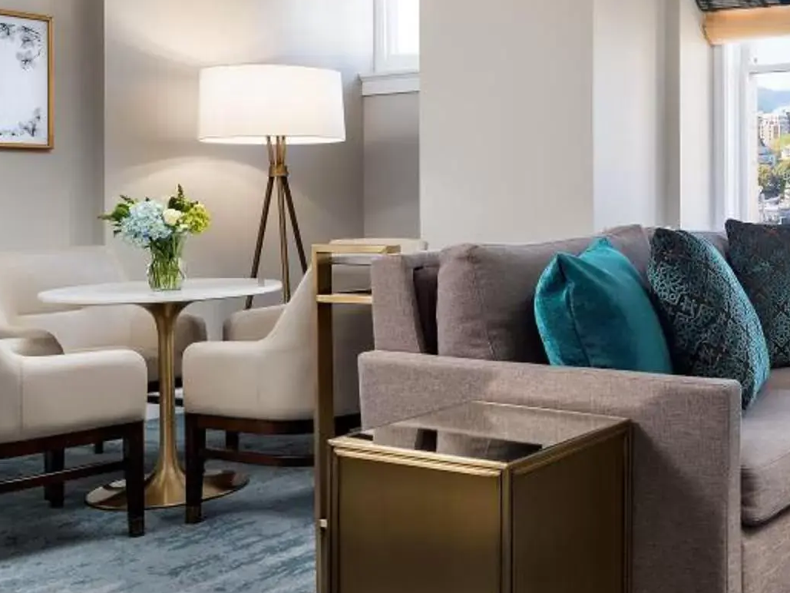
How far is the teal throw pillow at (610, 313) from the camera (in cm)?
262.7
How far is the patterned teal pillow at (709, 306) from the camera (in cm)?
283.2
